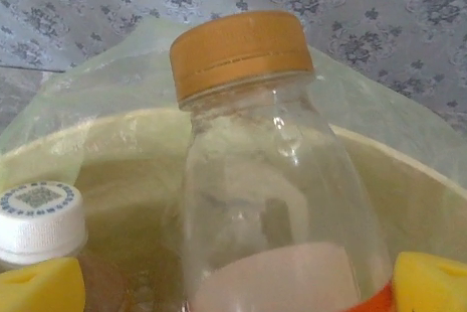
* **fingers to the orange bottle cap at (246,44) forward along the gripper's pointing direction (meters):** 0.022
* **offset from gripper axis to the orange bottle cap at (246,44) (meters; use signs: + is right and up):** (0.002, 0.050)
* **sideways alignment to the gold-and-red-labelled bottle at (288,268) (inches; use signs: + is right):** 0.4
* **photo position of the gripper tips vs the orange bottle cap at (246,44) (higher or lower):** lower
